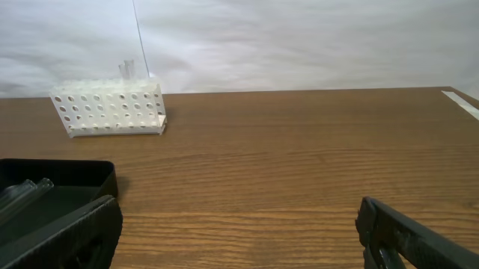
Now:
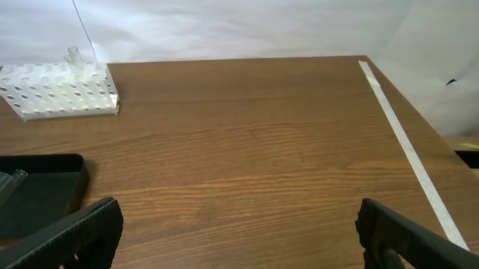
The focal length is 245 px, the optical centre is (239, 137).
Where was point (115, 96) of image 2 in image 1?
[163, 116]
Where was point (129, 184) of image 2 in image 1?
[161, 206]
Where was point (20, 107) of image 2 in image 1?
[69, 120]
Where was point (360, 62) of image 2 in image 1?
[444, 92]
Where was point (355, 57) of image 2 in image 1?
[437, 87]
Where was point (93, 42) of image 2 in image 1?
[151, 72]
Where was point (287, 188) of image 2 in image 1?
hidden
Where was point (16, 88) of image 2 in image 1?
[69, 98]
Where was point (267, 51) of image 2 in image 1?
[328, 82]
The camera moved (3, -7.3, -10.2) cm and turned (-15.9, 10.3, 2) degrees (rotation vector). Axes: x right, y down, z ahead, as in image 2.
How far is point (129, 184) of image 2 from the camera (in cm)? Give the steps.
In image 1: (161, 206)
Lens distortion: small
Without the rotation = (161, 206) rotated by (15.9, -10.3, -2) degrees = (115, 142)
Shift in y = 142 - 184 = -42 px
Pixels from centre = 142 - 137 = 5 px
Depth = (focal length · move down - pixels from centre · move ahead) / shift = (245 · (-7.3) - 5 · (-10.2)) / (-42) = (-1788.5 - (-51)) / (-42) = -1737.5 / (-42) = 41.4 cm
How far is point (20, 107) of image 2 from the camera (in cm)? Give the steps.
In image 1: (69, 120)
Lens distortion: small
Without the rotation = (69, 120) rotated by (15.9, -10.3, -2) degrees = (-23, 47)
Shift in y = 47 - 107 = -60 px
Pixels from centre = 47 - 137 = -90 px
Depth = (focal length · move down - pixels from centre · move ahead) / shift = (245 · (-7.3) - (-90) · (-10.2)) / (-60) = (-1788.5 - 918) / (-60) = -2706.5 / (-60) = 45.1 cm
